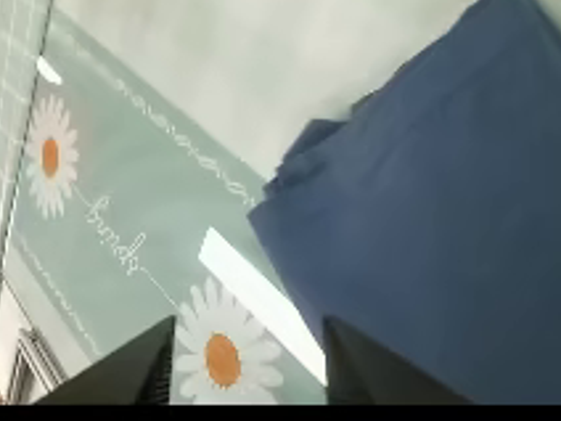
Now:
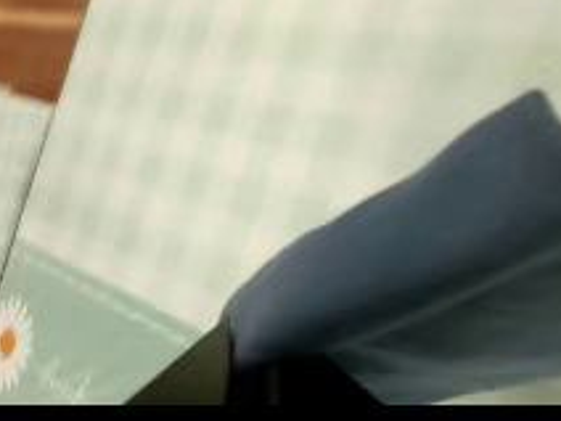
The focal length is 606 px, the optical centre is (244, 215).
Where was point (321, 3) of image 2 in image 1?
out of view
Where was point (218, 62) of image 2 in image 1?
out of view
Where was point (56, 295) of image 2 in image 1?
[101, 107]
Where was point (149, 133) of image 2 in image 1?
out of view
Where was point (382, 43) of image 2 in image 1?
out of view
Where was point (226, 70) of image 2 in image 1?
out of view
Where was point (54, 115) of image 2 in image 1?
out of view
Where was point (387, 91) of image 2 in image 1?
out of view
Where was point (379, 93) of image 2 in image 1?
out of view
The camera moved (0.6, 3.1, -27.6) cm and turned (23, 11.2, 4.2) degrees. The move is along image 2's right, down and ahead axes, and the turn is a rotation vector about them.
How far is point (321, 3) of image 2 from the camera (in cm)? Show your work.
Same point in image 1: out of view, so can't triangulate
Estimated depth ≈ 60.1 cm
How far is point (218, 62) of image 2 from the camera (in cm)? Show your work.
Same point in image 1: out of view, so can't triangulate
Estimated depth ≈ 67.9 cm
